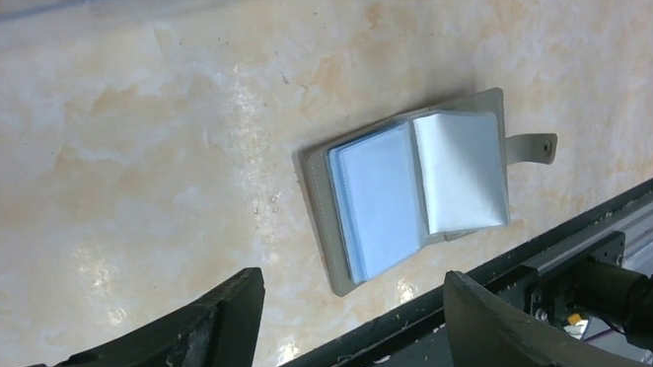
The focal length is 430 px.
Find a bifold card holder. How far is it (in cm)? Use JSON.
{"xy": [405, 180], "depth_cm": 29.1}
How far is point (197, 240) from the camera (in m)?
0.23
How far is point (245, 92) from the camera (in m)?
0.23
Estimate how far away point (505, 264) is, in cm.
42.0
